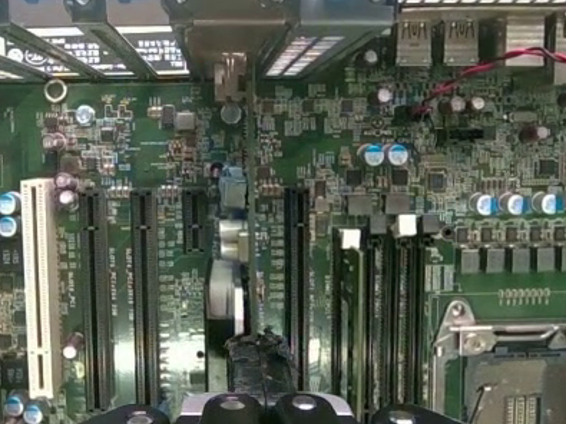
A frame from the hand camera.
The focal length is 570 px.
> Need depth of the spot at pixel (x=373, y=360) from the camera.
About 24.1 centimetres from the camera.
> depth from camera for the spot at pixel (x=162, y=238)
The depth is 22.7 centimetres.
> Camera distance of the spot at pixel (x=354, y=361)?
About 24.0 centimetres.
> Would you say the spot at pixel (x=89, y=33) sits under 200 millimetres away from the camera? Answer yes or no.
Yes
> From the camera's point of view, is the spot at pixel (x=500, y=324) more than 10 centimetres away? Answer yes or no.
Yes
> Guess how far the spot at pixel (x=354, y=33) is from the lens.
Its depth is about 12.6 centimetres.
